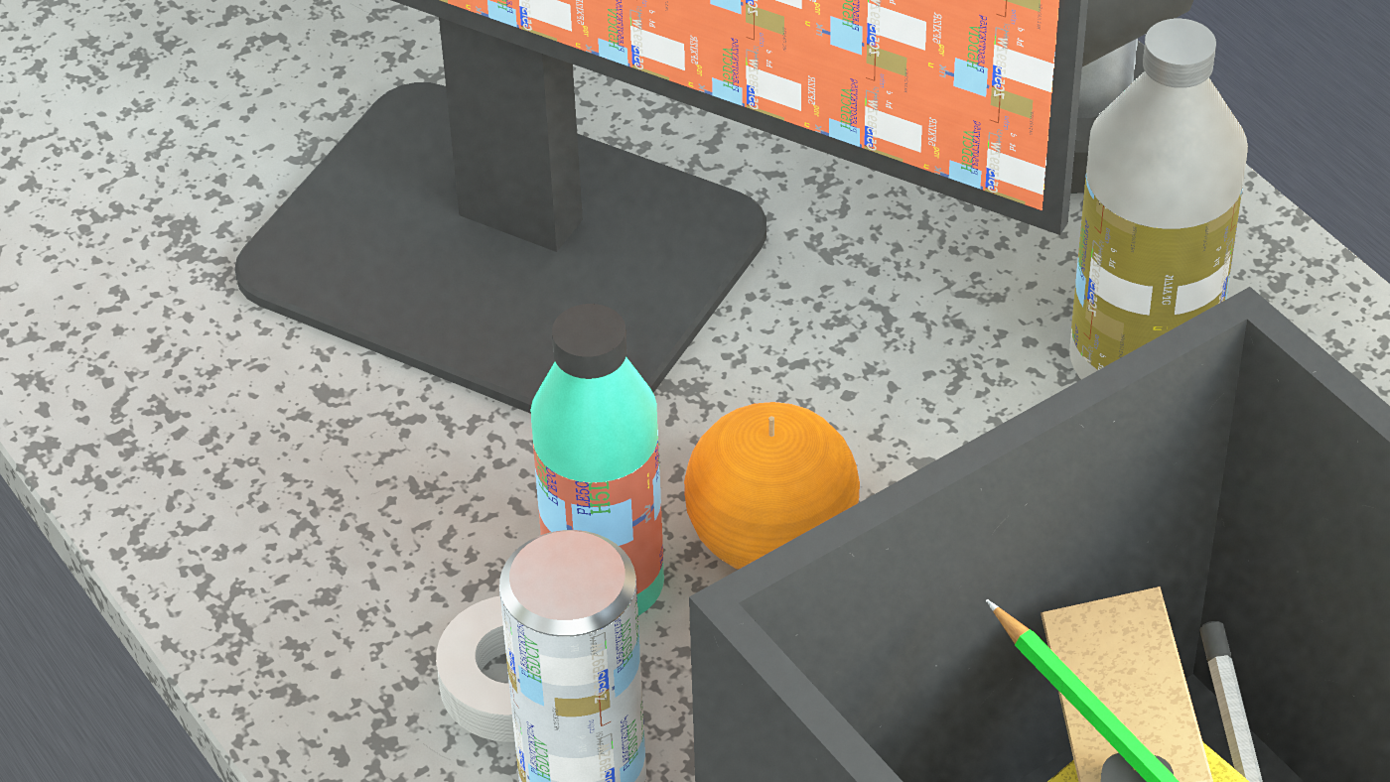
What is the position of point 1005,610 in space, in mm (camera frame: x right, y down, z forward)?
(120, 85, 1229)

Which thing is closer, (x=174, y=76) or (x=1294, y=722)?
(x=1294, y=722)

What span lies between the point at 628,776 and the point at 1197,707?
0.24 metres

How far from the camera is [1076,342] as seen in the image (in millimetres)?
1474

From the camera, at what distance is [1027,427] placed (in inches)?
45.92

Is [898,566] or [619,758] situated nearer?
[898,566]

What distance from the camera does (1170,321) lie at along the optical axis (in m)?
1.43

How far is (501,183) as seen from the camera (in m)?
1.52

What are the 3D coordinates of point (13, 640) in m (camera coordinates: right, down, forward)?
(-0.509, 0.187, 2.385)

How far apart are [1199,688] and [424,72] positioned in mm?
538

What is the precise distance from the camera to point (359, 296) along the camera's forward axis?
151.5 cm

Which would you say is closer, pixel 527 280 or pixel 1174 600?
pixel 1174 600

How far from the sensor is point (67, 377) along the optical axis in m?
1.50

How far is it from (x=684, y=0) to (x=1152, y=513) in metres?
0.30

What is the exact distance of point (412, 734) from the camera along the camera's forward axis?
135.0cm

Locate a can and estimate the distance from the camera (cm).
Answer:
(574,659), 123.0 cm

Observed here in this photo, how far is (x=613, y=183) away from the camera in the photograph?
1.56 meters

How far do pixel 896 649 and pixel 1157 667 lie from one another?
0.319 ft
